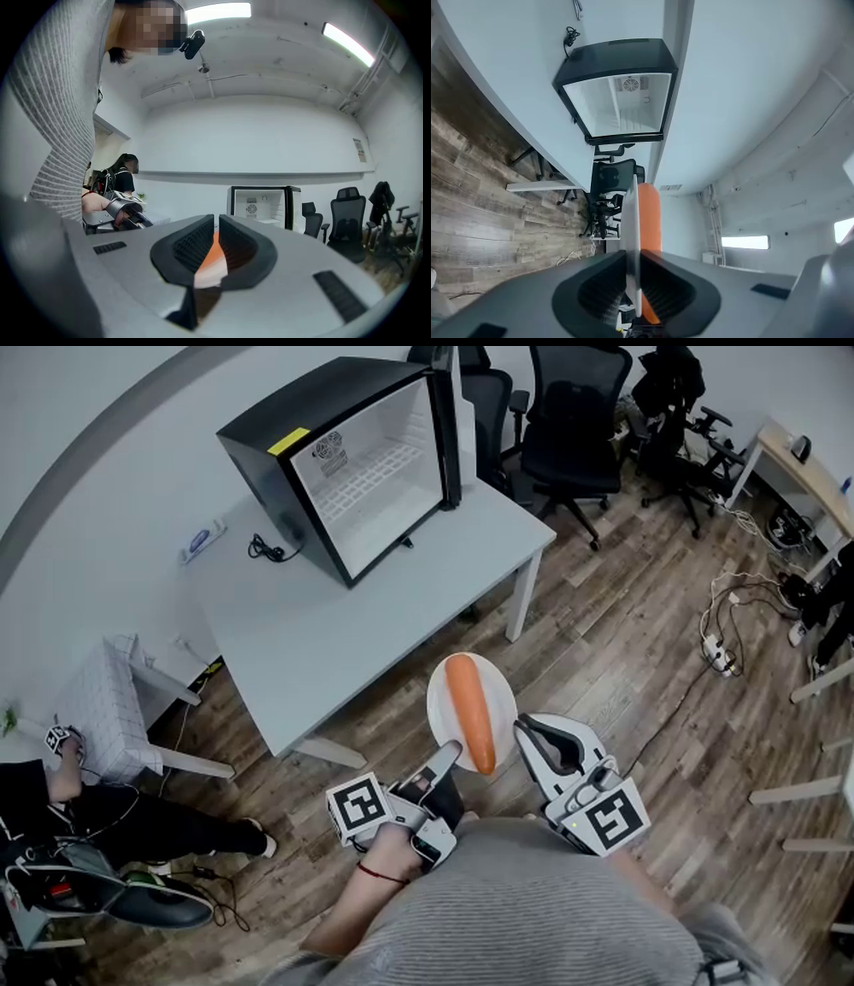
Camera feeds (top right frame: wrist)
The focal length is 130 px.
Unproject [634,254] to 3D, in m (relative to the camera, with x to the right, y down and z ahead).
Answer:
(-0.005, 0.071, 0.092)

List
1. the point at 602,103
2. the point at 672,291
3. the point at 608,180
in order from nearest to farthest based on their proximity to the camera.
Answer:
the point at 672,291
the point at 602,103
the point at 608,180

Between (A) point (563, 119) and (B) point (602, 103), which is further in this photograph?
(B) point (602, 103)

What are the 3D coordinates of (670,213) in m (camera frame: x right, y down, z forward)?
(0.789, 1.215, 3.371)

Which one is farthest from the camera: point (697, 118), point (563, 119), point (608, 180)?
point (608, 180)

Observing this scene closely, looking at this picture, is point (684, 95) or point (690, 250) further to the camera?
point (690, 250)

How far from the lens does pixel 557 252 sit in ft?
3.995

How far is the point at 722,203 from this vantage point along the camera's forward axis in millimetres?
2646

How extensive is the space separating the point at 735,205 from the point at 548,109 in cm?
306.1

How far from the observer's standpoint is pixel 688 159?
6.965 feet

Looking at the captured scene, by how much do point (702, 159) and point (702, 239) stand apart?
7.941 ft

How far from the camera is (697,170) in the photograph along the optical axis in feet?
7.946

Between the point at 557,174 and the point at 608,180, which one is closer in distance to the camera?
the point at 557,174

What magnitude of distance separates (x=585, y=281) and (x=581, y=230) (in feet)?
8.021

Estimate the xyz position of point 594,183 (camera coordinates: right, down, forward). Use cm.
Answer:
(-62.4, 18.5, 157.2)

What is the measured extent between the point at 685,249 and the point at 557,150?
12.168 ft

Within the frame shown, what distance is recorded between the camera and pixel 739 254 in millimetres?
1987

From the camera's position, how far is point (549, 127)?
41.4 centimetres

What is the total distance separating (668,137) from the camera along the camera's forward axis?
66.62 inches

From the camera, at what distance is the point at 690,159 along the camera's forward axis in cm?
212.5

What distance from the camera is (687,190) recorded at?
338.2cm

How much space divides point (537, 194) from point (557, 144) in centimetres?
104.7

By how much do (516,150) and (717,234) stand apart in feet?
12.668
